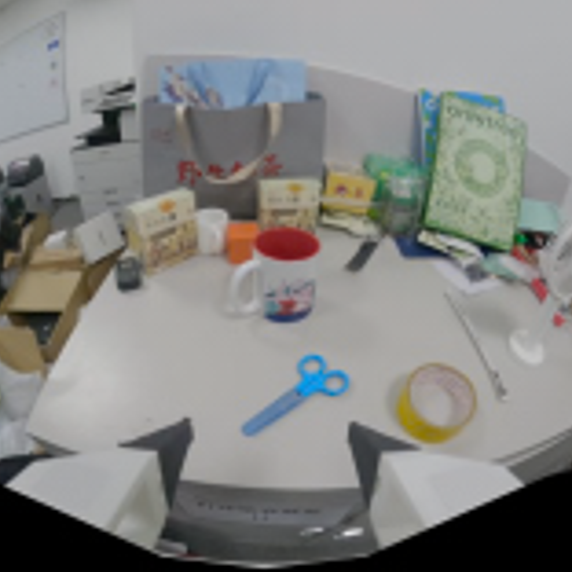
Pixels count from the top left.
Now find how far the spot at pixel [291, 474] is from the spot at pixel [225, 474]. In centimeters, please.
Roughly 5.8 centimeters
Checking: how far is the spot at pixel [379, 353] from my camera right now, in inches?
Roughly 14.5 inches
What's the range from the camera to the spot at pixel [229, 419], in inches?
Roughly 11.5 inches
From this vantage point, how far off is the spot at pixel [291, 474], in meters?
Roughly 0.249 meters
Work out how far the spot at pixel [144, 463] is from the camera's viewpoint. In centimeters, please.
Roughly 8.1 centimeters
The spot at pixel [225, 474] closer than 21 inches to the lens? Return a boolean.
True
